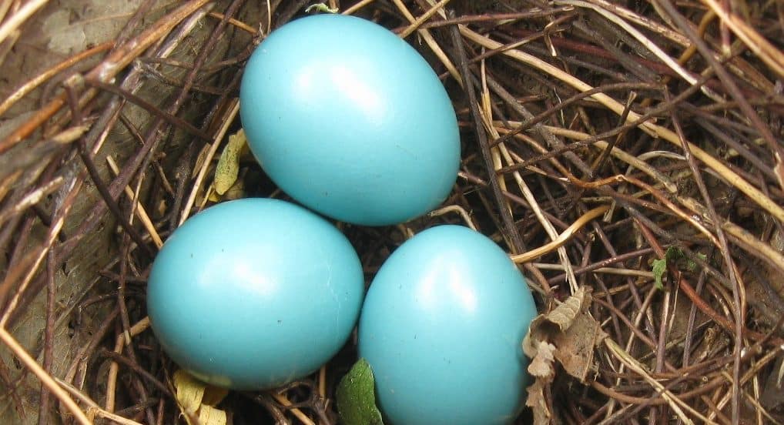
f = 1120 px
How far away from the viewer does the blue egg at pixel (350, 121) sit? Roughly is fine. Tell me briefly. -> Around 4 inches.
Does the gap between the lens and the small green leaf at pixel (229, 163) exceed 3 inches? Reply YES or NO. -> YES
What's the distance to the surface at (503, 90) from the camera position? Roughly is fine. Tell me briefly. -> Somewhere near 5 inches.
